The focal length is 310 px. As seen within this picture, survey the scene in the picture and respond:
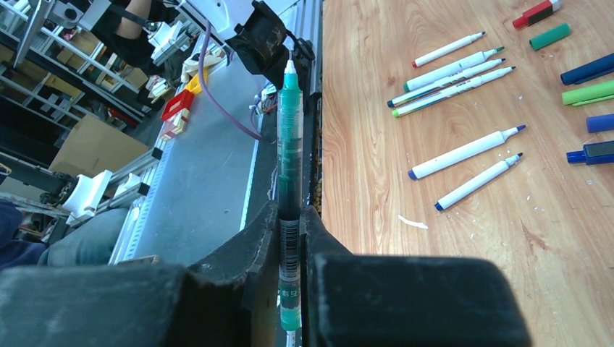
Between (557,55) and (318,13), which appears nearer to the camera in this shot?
(557,55)

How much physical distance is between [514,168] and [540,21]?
0.18 m

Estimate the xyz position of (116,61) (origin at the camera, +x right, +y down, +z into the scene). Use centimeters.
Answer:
(-236.5, -139.6, 387.9)

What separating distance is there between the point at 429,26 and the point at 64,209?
1.03 metres

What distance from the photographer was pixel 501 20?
0.36 metres

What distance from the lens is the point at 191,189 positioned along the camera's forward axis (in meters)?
0.63

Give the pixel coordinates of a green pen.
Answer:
(290, 130)

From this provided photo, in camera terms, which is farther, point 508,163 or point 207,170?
point 207,170

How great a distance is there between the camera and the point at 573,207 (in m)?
0.23

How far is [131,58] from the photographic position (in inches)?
60.47

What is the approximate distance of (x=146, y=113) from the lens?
166.20 inches

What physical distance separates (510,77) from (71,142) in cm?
366.9

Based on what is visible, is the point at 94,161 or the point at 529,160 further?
the point at 94,161

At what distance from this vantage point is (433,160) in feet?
1.03

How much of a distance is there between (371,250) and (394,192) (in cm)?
6.8

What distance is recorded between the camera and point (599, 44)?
0.28m

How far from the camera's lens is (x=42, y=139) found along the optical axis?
4.06 metres

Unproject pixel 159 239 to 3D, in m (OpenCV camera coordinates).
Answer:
(-0.288, 0.136, 0.617)
